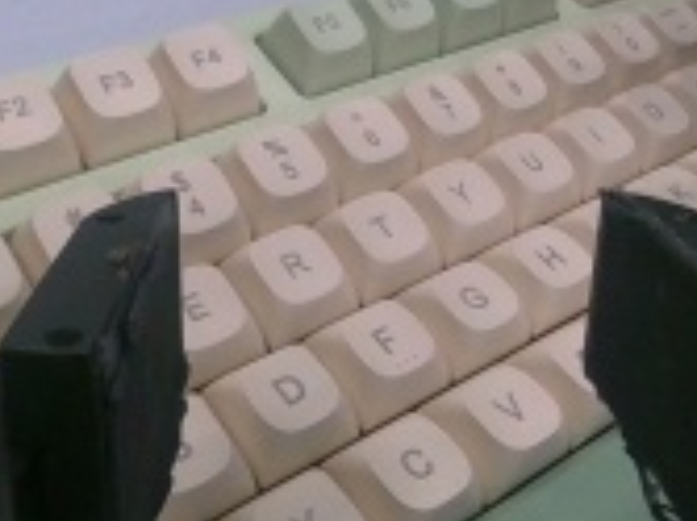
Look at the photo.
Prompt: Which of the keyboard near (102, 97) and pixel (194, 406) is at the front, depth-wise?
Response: pixel (194, 406)

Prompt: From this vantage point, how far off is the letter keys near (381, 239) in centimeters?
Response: 15.6 centimetres

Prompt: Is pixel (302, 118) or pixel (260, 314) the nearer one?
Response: pixel (260, 314)

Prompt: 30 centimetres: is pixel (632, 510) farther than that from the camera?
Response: nope

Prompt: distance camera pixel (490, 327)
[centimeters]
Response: 15.0 centimetres

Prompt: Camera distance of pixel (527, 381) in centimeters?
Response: 14.4 centimetres

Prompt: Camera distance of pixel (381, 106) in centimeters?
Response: 17.3 centimetres

